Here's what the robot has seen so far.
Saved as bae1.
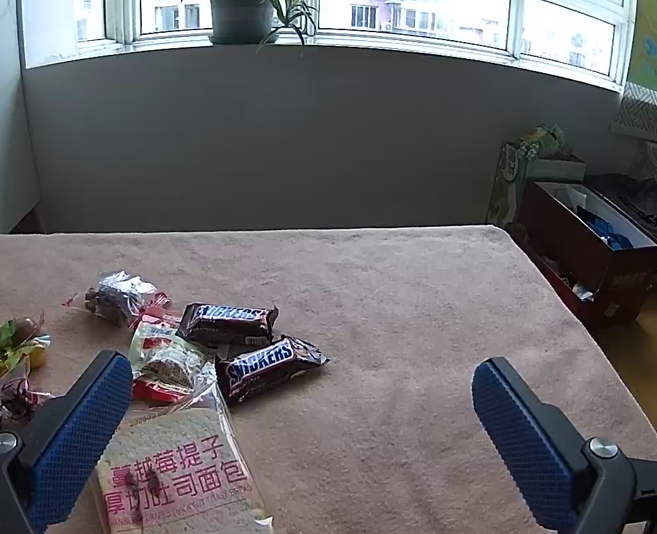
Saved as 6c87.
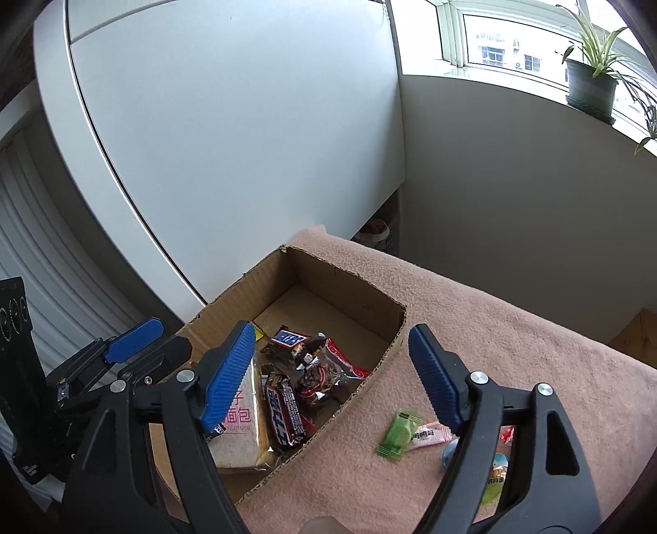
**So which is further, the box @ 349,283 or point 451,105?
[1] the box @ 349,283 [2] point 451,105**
2

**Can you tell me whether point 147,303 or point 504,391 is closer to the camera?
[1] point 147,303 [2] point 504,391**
2

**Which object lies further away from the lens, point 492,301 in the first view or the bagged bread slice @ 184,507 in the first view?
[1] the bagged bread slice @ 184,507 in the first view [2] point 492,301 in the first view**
2

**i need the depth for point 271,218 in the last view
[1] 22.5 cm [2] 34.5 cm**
2

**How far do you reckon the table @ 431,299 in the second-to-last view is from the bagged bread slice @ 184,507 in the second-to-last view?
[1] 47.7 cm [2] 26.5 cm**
2

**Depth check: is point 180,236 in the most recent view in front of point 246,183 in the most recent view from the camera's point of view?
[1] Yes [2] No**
1

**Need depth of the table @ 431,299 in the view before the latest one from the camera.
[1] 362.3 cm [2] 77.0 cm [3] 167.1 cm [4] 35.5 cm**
4

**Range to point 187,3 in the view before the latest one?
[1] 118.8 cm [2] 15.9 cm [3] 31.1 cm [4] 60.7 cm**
1

